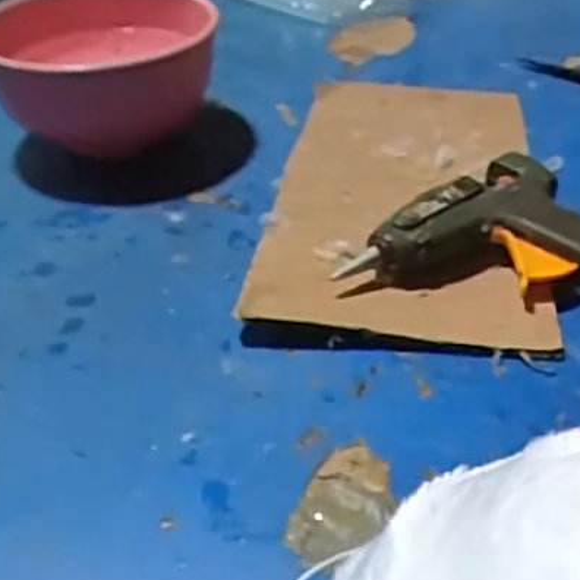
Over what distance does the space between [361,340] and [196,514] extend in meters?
0.115

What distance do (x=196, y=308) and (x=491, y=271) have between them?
0.147 m

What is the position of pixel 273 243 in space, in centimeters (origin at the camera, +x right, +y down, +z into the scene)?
(-0.9, -2.4, 43.6)

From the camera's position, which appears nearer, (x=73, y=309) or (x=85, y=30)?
(x=73, y=309)

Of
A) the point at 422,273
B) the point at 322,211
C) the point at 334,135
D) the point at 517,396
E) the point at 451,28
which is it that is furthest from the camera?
the point at 451,28

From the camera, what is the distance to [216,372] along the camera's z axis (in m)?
0.378

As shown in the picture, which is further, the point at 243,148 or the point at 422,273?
the point at 243,148

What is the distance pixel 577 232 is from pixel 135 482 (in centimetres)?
23.8

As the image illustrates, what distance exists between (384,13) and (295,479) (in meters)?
0.522

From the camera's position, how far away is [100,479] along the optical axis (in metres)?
0.328

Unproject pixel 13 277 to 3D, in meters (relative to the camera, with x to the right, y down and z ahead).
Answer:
(-0.144, -0.006, 0.439)

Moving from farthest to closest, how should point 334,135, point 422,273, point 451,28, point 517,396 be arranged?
point 451,28, point 334,135, point 422,273, point 517,396

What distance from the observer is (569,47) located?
659 millimetres

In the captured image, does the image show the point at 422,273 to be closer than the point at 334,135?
Yes

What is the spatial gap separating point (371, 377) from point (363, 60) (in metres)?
0.372

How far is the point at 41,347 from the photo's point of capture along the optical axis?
0.391 metres

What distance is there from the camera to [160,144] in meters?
0.533

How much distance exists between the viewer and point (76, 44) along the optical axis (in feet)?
1.900

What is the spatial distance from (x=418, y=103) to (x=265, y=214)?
0.182 m

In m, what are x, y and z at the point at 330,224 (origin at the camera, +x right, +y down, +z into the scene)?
(0.022, -0.035, 0.460)

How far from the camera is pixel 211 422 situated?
350 millimetres

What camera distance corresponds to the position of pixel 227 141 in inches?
22.34

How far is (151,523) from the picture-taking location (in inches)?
12.08
